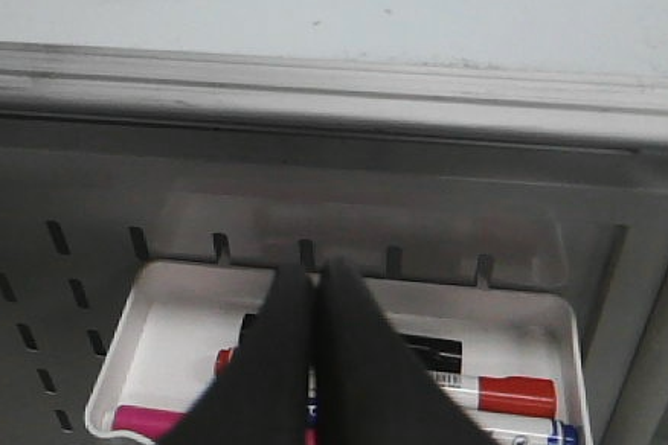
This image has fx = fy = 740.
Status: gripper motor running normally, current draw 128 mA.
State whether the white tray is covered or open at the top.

The white tray is open at the top.

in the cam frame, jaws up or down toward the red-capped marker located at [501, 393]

Down.

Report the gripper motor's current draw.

128 mA

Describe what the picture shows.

A dark gripper reaches over a white plastic tray of markers set against a grey slotted panel, below a pale ledge.

